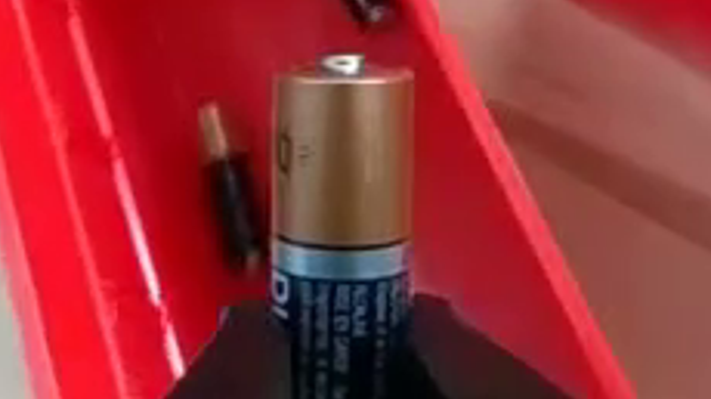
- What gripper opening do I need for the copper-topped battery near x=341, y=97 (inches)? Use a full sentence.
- To grasp the copper-topped battery near x=341, y=97, the gripper must open about 0.5 inches.
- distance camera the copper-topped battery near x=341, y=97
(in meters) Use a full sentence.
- From the viewpoint of this photo, the copper-topped battery near x=341, y=97 is 0.090 meters away.
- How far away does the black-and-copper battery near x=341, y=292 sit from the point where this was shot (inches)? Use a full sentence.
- From the lens, the black-and-copper battery near x=341, y=292 is about 3.6 inches away.
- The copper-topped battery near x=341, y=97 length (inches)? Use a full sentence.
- From one end to the other, the copper-topped battery near x=341, y=97 is roughly 0.7 inches.
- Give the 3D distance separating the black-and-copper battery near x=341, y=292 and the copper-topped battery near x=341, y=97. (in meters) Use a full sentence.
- Taking depth into account, the black-and-copper battery near x=341, y=292 and the copper-topped battery near x=341, y=97 are 0.018 meters apart.
